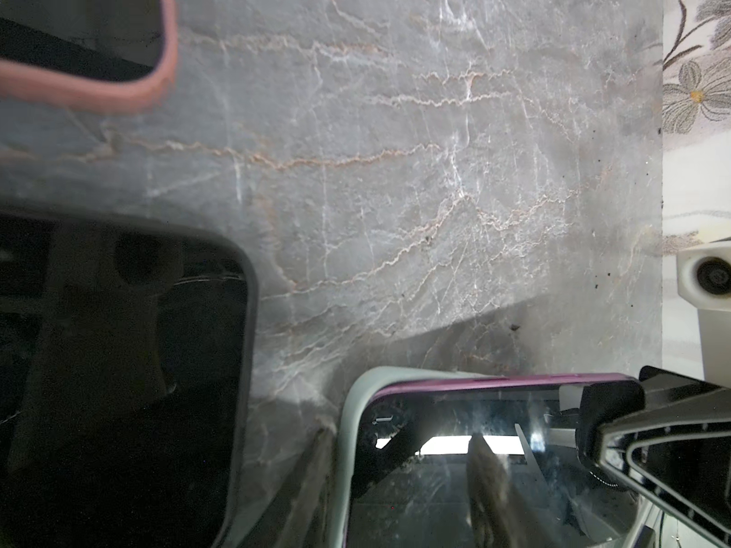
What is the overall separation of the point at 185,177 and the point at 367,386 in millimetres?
75

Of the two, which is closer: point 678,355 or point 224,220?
point 224,220

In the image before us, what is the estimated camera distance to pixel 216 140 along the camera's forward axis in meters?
0.083

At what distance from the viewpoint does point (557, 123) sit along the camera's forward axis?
7.55 inches

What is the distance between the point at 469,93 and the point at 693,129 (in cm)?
55.1

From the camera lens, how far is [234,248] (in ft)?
0.252

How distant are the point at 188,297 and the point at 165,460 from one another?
0.032 metres

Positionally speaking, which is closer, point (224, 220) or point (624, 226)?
point (224, 220)

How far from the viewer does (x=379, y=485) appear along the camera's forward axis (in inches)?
3.76

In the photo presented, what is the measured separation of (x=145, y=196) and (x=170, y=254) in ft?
0.054

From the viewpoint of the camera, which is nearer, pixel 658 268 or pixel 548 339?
pixel 548 339

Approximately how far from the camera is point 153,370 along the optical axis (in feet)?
0.226

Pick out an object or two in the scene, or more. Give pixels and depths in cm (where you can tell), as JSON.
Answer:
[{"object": "dark-cased phone", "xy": [144, 379], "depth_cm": 6.8}, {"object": "pink-cased phone", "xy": [163, 71], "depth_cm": 6.9}, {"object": "screen", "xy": [428, 503]}]

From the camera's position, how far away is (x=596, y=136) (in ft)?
0.766

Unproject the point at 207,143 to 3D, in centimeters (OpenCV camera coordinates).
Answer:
(-3.9, -3.1, 8.2)

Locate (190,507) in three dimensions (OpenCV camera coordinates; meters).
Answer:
(-0.038, 0.048, 0.073)

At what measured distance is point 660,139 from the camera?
37.0 cm

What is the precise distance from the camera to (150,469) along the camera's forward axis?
0.227ft
